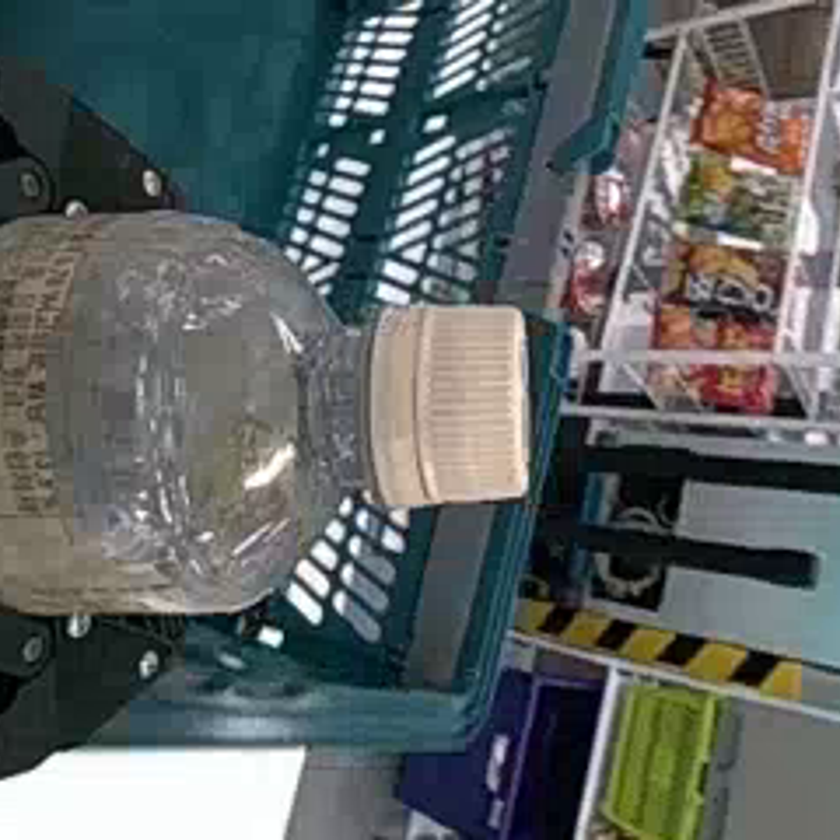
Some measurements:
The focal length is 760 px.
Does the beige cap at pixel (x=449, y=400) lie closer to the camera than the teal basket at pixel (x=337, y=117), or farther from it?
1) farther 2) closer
2) closer
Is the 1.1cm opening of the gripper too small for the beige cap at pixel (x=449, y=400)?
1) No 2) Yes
2) Yes
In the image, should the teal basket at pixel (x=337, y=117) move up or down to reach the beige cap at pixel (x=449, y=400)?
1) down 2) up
1) down
